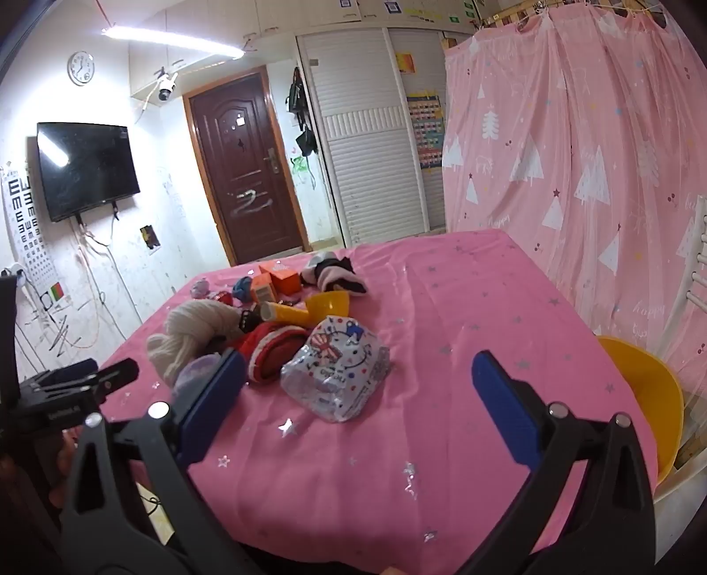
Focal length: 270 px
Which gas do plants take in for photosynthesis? Carbon dioxide
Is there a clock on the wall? Yes, a round one.
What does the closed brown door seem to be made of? Wood or painted metal
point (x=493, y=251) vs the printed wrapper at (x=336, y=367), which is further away point (x=493, y=251)
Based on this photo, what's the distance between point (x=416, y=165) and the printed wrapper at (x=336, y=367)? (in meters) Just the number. 2.24
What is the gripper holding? The gripper isn't holding anything; its jaws are open and empty.
